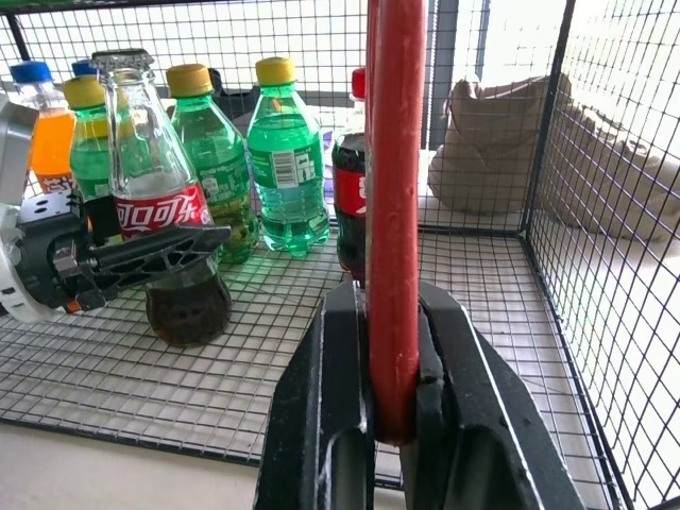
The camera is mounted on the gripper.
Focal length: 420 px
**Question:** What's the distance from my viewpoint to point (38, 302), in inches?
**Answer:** 8.1 inches.

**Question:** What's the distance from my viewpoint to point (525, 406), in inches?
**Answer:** 2.4 inches.

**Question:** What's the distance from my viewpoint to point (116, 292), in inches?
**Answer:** 8.5 inches.

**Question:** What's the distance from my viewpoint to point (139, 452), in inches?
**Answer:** 8.7 inches.

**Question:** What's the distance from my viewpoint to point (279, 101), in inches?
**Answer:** 12.8 inches.

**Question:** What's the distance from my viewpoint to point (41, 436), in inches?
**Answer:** 9.1 inches.

